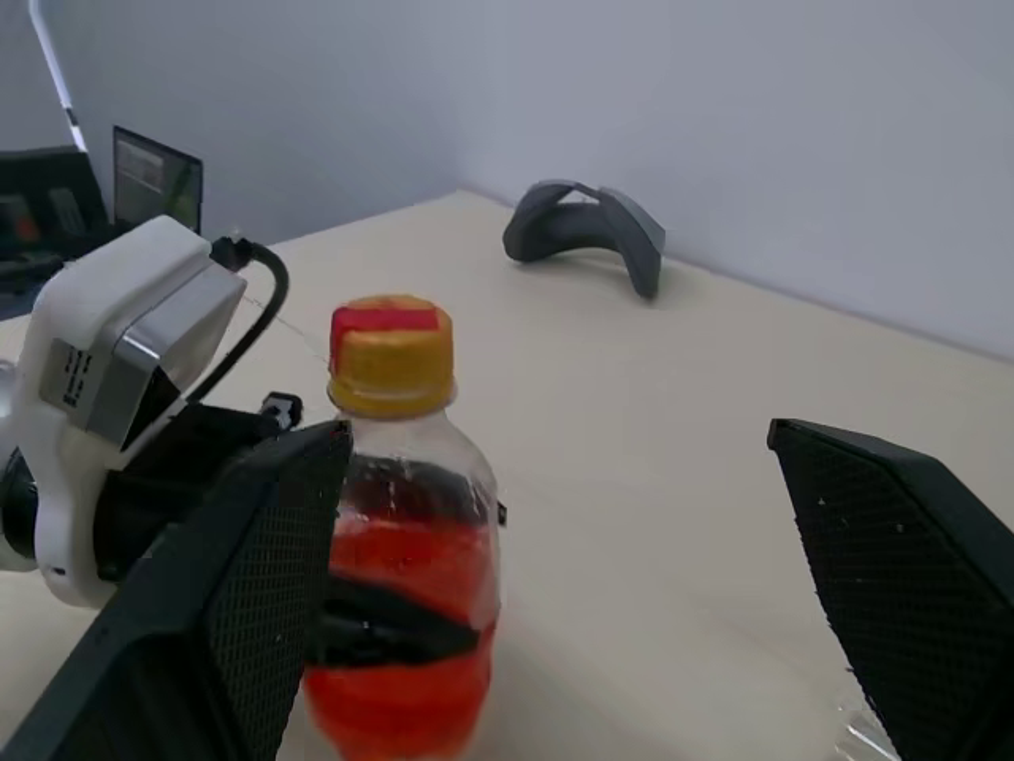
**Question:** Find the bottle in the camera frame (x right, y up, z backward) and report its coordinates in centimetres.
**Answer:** (-1.5, -2.9, -15.6)

